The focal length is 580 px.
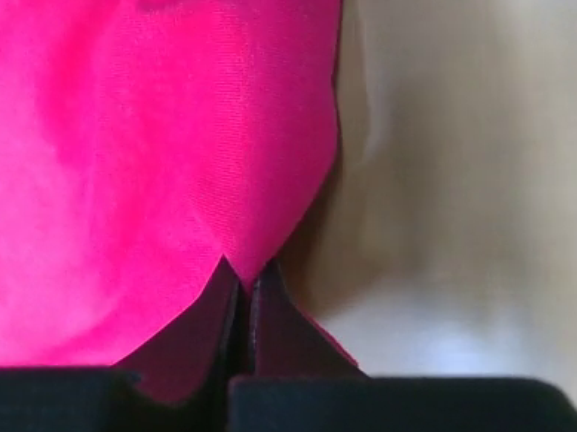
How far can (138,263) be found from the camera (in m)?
0.17

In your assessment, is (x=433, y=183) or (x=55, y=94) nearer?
(x=433, y=183)

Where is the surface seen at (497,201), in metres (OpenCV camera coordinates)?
(0.053, -0.004, 0.149)

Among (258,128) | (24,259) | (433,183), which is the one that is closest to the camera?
(258,128)

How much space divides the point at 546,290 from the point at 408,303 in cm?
3.6

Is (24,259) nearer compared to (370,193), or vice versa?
(370,193)

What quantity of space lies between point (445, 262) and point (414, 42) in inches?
2.30

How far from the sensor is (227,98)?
135mm

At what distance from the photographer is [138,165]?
0.16 metres

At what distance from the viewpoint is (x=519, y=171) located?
0.14 metres

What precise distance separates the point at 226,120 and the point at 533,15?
76 mm

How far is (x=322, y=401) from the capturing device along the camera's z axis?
0.109 feet

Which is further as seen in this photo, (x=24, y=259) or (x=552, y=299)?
(x=24, y=259)

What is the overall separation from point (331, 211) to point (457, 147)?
1.54 inches

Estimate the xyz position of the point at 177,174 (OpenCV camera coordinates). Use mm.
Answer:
(-30, -11, 153)

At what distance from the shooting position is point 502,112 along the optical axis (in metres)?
0.14

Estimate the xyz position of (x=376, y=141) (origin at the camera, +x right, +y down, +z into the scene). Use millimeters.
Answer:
(23, -20, 156)

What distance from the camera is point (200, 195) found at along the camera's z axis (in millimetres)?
140

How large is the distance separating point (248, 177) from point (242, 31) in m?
0.03

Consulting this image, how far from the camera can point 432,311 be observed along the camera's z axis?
0.534 ft

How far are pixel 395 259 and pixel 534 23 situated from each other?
69 mm

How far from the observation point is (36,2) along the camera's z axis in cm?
17.5

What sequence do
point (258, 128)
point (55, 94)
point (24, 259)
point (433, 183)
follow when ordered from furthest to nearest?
1. point (24, 259)
2. point (55, 94)
3. point (433, 183)
4. point (258, 128)
